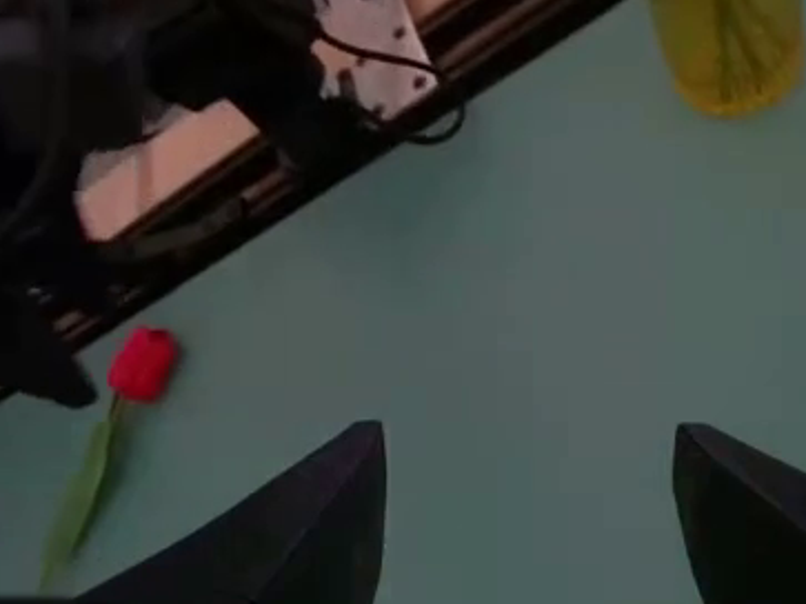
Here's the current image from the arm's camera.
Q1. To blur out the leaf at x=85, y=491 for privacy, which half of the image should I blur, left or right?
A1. Left.

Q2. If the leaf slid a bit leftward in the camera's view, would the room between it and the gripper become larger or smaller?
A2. Larger.

